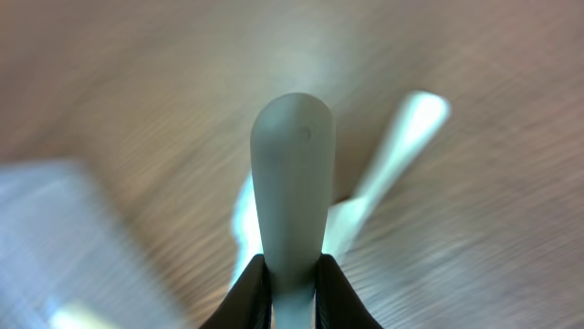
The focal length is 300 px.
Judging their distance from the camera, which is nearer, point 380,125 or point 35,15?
point 380,125

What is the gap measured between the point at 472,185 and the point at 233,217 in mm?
197

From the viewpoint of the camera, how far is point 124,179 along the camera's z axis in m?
0.271

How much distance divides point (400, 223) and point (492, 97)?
0.384 ft

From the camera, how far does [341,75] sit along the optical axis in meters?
0.230

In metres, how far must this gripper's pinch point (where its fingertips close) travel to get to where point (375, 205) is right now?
0.163

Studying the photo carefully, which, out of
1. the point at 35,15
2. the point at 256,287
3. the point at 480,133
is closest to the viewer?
the point at 256,287

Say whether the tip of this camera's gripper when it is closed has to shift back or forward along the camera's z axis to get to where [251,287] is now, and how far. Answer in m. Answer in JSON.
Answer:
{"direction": "back", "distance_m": 0.025}

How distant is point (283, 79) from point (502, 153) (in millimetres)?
177

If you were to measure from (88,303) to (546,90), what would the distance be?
0.444 metres

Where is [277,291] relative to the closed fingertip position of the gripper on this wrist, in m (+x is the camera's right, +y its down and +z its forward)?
(-0.004, 0.008, 0.004)

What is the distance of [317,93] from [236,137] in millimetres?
76

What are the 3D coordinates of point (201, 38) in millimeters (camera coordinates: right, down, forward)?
(-72, -102, 241)

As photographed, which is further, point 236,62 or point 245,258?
point 245,258

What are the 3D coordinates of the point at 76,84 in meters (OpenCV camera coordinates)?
(-0.191, -0.071, 0.263)

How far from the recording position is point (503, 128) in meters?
0.219

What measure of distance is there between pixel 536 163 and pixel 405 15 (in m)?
0.147

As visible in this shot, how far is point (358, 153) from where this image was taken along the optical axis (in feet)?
0.780

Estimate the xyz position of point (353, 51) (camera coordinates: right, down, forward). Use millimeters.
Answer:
(49, -85, 226)

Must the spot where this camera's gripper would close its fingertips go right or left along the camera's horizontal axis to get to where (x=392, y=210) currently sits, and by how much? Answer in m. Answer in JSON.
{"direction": "right", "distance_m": 0.085}

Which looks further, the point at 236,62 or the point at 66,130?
the point at 66,130

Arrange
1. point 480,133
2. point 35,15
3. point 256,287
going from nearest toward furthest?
point 256,287 → point 480,133 → point 35,15

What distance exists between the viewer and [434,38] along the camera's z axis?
0.216m

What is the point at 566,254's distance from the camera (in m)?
0.227

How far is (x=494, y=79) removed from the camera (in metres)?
0.215

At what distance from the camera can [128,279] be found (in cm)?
28.9

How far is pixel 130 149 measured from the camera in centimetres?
26.6
